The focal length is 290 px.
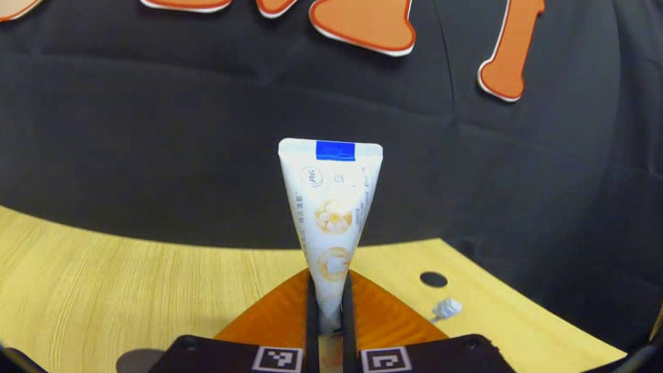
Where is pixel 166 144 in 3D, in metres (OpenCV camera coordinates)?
(-0.213, -0.055, 0.315)

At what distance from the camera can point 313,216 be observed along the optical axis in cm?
9.7

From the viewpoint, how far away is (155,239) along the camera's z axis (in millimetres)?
382

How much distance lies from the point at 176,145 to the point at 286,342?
0.325 metres

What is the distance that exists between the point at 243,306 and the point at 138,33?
0.423 meters

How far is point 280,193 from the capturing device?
1.366 feet

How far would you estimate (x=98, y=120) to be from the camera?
25.9 cm

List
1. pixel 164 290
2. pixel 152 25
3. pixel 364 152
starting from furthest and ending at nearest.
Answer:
pixel 164 290, pixel 152 25, pixel 364 152

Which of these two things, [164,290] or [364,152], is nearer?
[364,152]

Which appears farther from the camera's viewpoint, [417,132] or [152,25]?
[417,132]

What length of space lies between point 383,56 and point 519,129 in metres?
0.417

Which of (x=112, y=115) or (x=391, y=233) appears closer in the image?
(x=112, y=115)

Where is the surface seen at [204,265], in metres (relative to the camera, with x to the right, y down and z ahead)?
(-0.200, 0.151, 0.404)

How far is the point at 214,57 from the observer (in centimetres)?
28.0

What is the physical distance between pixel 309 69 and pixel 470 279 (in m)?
0.536

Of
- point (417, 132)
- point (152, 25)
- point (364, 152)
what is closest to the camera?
point (364, 152)

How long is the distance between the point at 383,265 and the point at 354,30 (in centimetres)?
45.3

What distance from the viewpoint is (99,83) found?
0.779 ft

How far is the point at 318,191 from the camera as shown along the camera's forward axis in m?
0.094

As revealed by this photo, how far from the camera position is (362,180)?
9.3cm

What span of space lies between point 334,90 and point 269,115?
0.095 m

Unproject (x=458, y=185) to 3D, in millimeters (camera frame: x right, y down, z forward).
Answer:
(264, 5, 550)

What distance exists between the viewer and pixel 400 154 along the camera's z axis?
0.453 m
